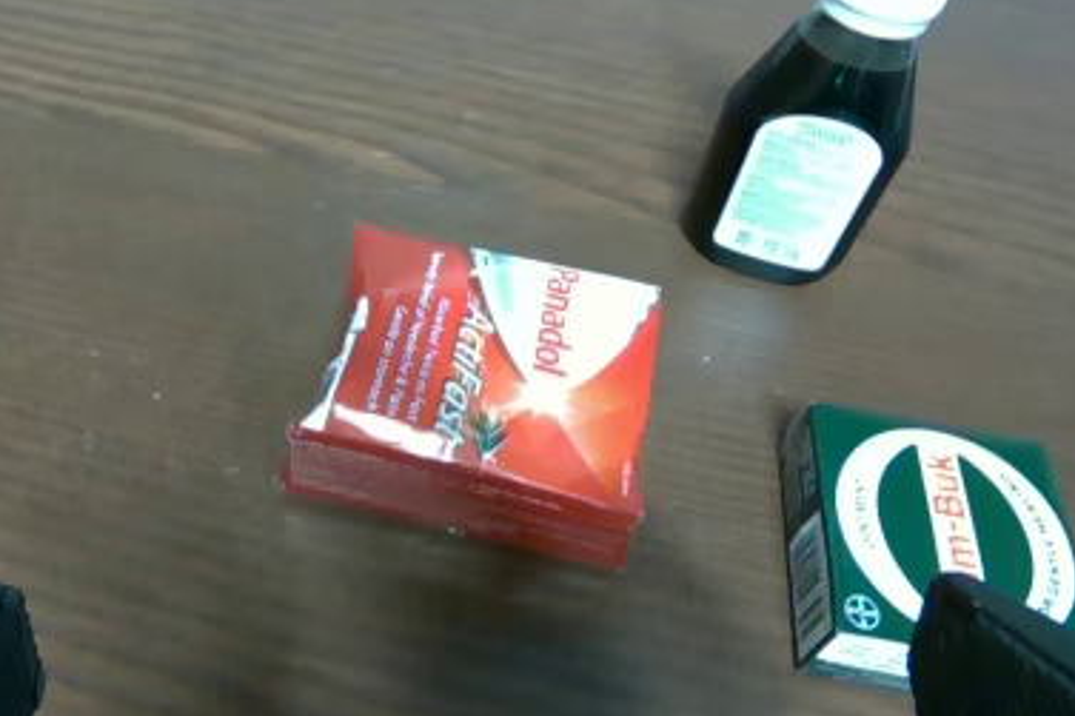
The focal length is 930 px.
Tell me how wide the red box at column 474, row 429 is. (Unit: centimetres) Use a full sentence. The true width of the red box at column 474, row 429 is 7.5 cm.
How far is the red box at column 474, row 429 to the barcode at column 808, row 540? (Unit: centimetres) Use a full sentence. As the crow flies, the red box at column 474, row 429 to the barcode at column 808, row 540 is 8.6 cm.
